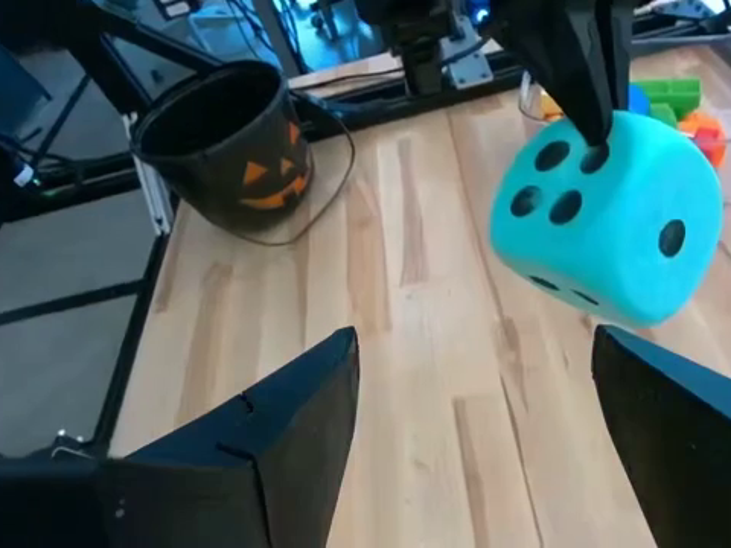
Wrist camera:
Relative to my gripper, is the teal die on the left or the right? Right.
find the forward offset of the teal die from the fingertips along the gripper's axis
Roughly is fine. 11cm.
